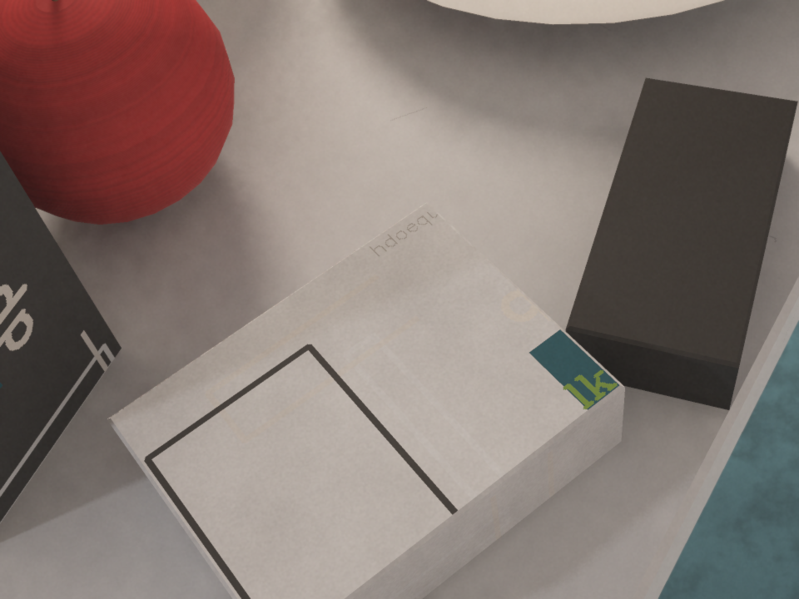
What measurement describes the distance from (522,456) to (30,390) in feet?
0.38

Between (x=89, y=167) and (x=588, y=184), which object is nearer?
(x=89, y=167)

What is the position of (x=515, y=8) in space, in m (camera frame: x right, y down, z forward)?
(0.033, -0.083, 0.328)

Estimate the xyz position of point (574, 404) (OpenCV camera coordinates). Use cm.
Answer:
(3.7, 2.2, 24.4)

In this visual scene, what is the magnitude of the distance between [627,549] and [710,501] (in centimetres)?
79.2

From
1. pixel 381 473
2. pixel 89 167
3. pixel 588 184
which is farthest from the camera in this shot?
pixel 588 184

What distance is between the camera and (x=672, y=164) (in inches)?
11.21

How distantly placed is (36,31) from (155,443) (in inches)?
4.14

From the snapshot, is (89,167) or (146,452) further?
(89,167)

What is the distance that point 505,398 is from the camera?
0.25 meters

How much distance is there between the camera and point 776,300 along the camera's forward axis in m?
0.28

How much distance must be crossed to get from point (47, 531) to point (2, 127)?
9.8cm

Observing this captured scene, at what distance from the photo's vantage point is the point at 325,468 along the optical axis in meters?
0.24

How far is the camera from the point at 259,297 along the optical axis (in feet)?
1.00

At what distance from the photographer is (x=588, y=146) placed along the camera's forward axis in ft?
1.04

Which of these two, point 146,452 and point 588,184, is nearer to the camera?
point 146,452

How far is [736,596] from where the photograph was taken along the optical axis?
3.127 feet

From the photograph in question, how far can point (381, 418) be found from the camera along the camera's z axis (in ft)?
0.81

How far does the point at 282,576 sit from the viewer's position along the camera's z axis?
0.756ft

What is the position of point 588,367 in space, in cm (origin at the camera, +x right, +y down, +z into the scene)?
(4.1, 1.5, 24.9)

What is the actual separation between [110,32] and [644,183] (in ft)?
0.44

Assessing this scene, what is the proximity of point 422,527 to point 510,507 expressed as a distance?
1.00 inches

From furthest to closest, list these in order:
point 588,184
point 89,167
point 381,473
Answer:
point 588,184
point 89,167
point 381,473
